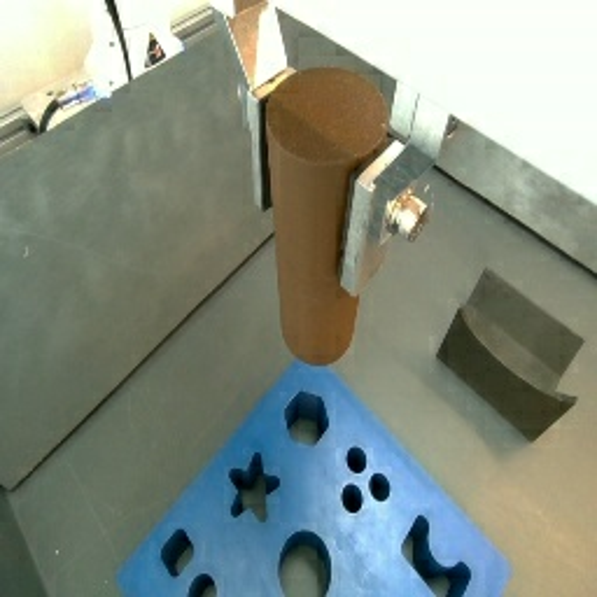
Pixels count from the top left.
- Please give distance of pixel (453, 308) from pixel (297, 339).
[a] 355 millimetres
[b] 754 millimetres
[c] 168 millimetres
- a
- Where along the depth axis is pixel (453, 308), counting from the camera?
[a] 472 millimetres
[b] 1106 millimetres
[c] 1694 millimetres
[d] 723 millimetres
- a
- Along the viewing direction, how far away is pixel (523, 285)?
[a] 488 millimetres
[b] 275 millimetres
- a
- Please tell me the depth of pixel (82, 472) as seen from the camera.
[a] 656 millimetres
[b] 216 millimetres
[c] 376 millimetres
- c
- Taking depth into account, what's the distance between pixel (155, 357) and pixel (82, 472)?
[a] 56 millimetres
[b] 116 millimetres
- b
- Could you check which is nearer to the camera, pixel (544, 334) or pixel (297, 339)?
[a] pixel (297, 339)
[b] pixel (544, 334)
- a
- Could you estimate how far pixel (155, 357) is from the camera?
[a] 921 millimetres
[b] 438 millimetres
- b
